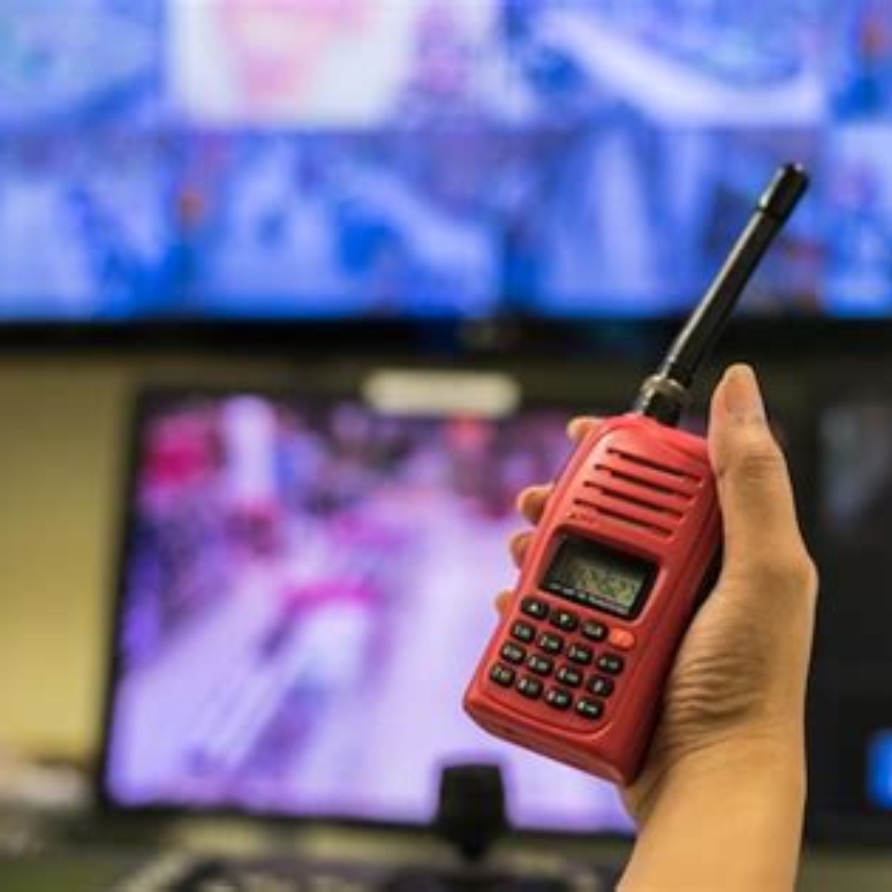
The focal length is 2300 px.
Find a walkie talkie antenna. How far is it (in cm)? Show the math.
Position in the image: (720, 301)
Opposite edges: (652, 417), (797, 165)
Size in the image = √((797 - 652)² + (417 - 165)²) = 291 px
Physical size ≈ 10.0 cm
Distance from the camera = focal length × physical size / size in the image = 2300 × 10.0 / 291 = 79.0 cm
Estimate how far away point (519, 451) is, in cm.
106.9
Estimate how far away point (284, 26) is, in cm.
113.9
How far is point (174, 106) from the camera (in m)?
1.145
